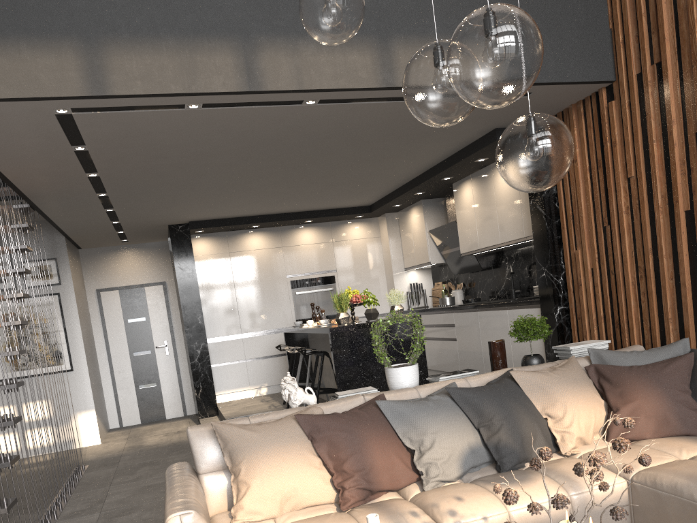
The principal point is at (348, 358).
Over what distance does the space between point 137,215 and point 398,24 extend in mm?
4030

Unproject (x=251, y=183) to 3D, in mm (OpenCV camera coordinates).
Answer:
(-959, -1729, 5888)

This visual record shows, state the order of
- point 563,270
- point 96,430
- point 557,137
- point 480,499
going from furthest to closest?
1. point 96,430
2. point 563,270
3. point 480,499
4. point 557,137

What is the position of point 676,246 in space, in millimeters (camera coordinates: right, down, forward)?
(2184, -747, 3963)

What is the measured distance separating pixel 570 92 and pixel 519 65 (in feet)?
11.3

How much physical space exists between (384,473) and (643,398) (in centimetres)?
152

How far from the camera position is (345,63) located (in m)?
3.65

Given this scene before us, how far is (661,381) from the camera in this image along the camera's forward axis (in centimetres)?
329

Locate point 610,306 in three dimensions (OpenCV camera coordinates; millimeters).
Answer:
(2042, -408, 4636)

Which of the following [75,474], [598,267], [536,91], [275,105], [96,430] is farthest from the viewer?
[96,430]

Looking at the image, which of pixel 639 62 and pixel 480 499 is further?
pixel 639 62

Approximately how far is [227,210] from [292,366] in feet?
6.73

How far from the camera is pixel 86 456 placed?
6.95 metres

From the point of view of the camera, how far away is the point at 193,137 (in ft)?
13.8

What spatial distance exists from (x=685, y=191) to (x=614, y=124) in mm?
797

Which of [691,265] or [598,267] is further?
[598,267]

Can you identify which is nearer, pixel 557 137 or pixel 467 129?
pixel 557 137

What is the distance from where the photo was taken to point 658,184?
13.1 feet

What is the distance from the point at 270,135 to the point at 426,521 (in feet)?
10.2

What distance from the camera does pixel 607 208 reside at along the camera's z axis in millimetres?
4495

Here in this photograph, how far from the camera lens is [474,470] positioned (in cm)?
311

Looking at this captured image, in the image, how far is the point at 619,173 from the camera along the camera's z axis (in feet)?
14.2

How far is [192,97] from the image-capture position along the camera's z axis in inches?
137
